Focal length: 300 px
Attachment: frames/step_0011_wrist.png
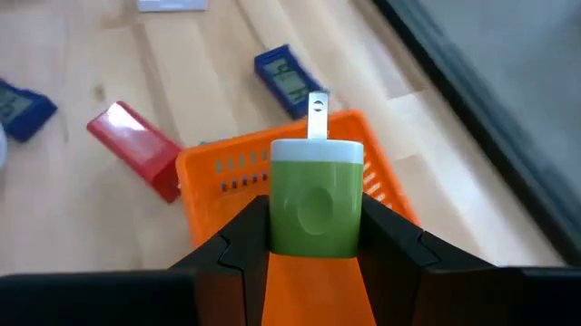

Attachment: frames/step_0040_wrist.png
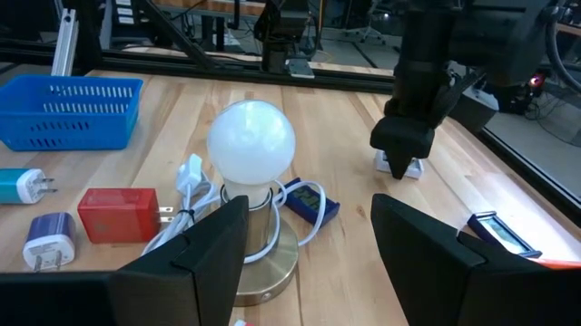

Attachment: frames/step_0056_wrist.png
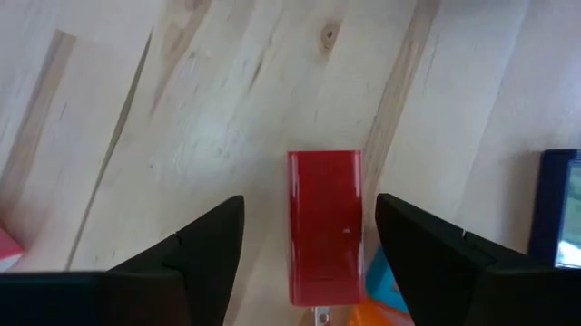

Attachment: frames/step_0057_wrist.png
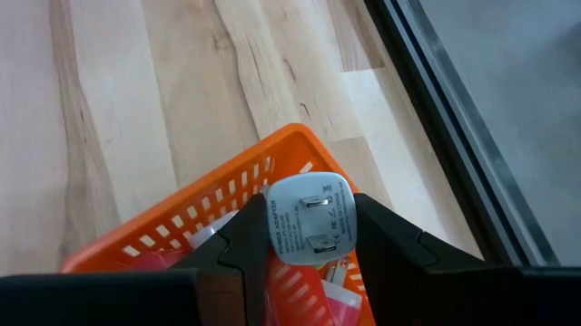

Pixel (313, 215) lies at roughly 9.6 cm from the camera.
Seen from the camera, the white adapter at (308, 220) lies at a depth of 9.6 cm.
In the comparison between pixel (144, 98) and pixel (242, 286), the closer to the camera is pixel (242, 286).
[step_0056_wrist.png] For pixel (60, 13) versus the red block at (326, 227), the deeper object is pixel (60, 13).
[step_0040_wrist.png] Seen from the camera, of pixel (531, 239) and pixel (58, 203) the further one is pixel (531, 239).
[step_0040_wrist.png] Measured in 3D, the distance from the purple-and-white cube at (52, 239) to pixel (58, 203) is 8.6 cm.
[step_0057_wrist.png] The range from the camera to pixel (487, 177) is 21.0 cm.
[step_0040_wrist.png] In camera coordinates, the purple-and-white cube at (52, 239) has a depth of 22.9 cm.
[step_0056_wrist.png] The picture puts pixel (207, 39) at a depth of 15.1 cm.
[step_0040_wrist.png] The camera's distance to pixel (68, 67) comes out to 50.7 cm.
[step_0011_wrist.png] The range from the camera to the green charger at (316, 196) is 8.8 cm.
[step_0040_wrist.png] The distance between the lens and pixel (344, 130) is 49.8 cm.
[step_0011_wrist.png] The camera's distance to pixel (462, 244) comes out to 22.6 cm.
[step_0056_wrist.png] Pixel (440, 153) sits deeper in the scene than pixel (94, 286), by 12.2 cm.
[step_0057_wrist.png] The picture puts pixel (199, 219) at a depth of 13.3 cm.
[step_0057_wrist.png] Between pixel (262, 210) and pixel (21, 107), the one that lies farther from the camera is pixel (21, 107).
